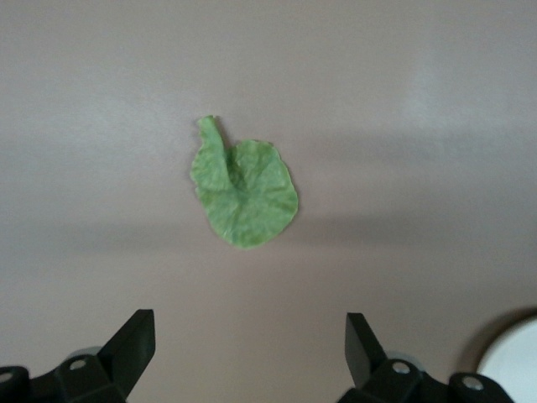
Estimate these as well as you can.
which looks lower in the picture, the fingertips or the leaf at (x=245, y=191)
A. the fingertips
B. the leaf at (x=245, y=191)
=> A
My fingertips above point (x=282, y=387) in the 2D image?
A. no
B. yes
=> B
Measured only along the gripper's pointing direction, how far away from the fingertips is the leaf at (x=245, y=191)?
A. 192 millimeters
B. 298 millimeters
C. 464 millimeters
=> A
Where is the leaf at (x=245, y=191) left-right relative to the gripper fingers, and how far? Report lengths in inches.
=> 0.7 inches left
